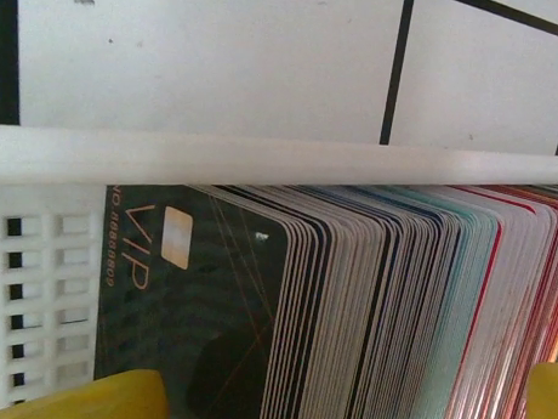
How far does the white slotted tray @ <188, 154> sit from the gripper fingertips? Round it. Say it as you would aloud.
five centimetres
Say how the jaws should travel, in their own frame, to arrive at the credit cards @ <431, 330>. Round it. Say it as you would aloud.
right two centimetres; up one centimetre; forward one centimetre
